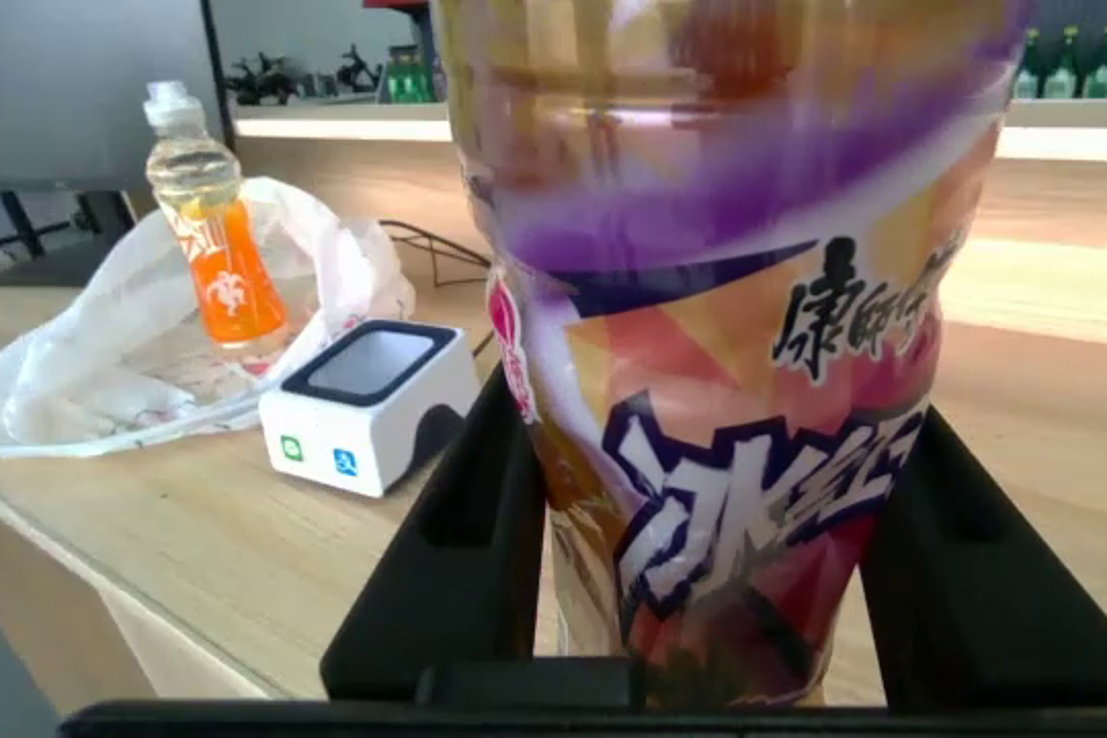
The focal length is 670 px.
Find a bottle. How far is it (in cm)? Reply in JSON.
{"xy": [191, 171], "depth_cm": 53.8}
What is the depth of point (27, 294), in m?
0.86
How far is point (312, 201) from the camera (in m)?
0.59
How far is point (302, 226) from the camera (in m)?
0.60
